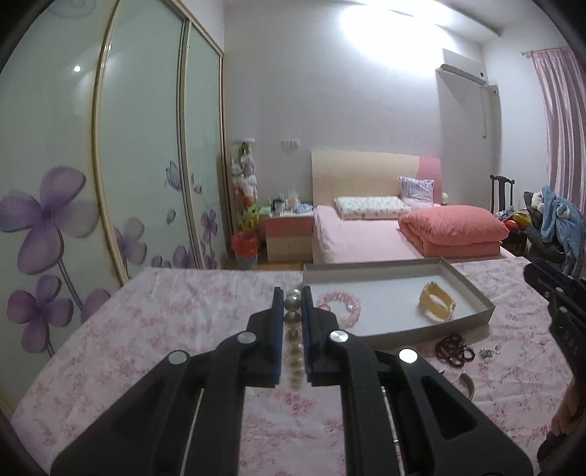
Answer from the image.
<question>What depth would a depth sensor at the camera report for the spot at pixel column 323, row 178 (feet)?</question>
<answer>about 7.1 feet</answer>
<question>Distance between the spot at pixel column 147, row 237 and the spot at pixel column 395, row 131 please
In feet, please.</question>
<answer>about 7.9 feet</answer>
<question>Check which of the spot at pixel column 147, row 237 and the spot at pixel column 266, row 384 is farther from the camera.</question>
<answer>the spot at pixel column 147, row 237</answer>
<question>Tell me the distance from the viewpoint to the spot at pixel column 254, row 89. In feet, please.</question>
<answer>about 6.3 feet</answer>
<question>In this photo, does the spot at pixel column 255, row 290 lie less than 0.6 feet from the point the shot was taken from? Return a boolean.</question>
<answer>false</answer>
